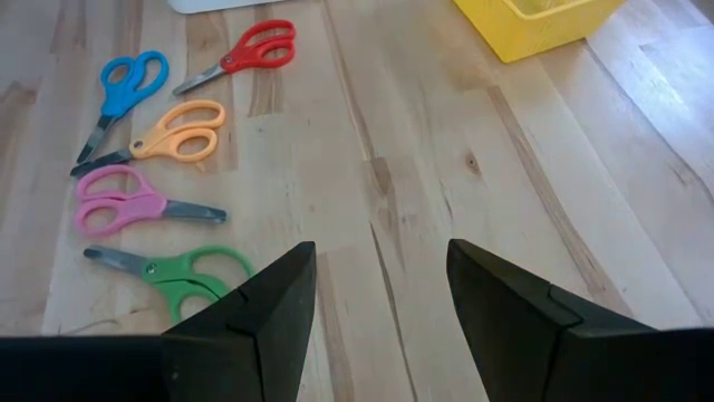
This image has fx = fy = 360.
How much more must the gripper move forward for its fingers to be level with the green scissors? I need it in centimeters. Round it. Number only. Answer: 11
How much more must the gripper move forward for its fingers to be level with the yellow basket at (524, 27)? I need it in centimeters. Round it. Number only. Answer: 20
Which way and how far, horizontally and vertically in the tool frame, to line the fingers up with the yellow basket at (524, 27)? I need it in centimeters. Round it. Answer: right: 11 and up: 8
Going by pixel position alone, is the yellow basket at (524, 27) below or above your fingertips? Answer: above
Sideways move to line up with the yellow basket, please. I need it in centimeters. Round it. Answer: right: 11
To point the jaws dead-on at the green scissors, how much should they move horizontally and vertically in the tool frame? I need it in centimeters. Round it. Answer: left: 13 and down: 7
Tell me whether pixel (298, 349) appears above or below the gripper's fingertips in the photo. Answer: below
